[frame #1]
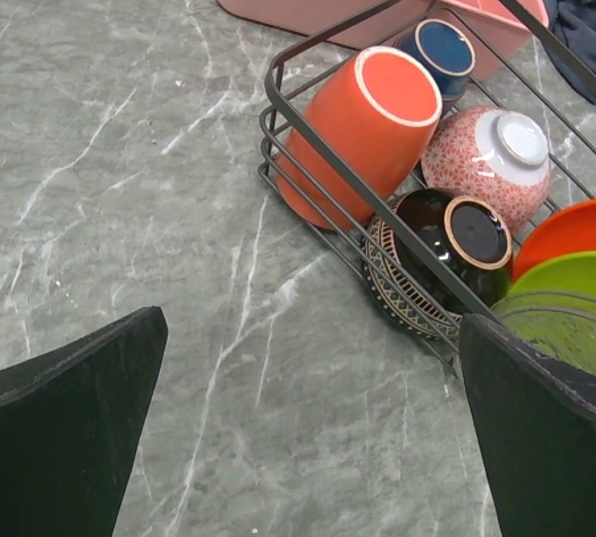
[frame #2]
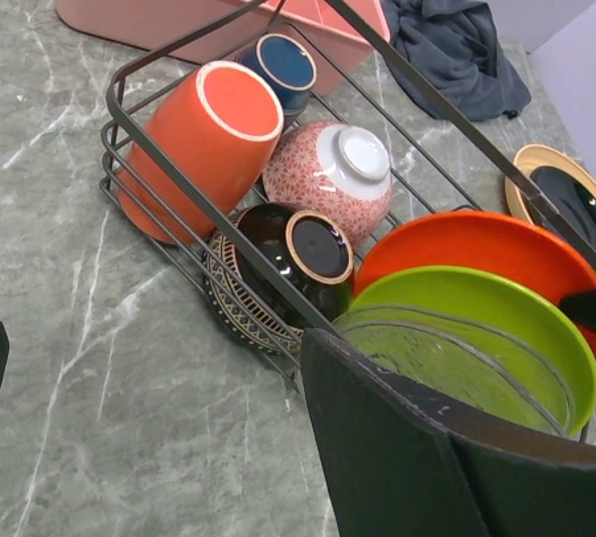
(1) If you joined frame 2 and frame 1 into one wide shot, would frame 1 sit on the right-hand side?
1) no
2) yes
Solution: 1) no
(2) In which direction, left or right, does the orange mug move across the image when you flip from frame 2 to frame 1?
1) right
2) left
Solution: 1) right
